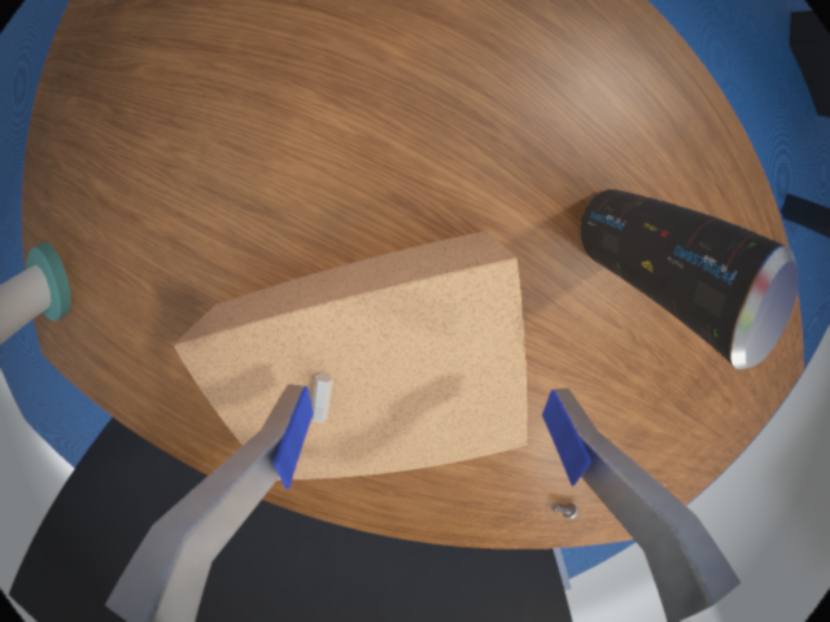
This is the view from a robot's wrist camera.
Given the gripper's current pointing direction, how far ahead of the fingertips is the driver bit? Answer: 3.3 cm.
What's the along-axis gap between the gripper tips and the bolt? Answer: 9.0 cm.
does the gripper's pointing line pass within 1 cm of the box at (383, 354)
True or false? Answer: False.
Is the bolt sitting left or right of the fingertips? Answer: Right.
From the fingertips, how far forward (along the gripper axis) is the surface at (424, 432)? Answer: 4.2 cm.
Want to know: the surface at (341, 312) or the surface at (413, 169), nearer the gripper tips? Answer: The surface at (341, 312).
Would the gripper still be short of the box after advancing 6.9 cm in the direction it points? True or false? Answer: False.
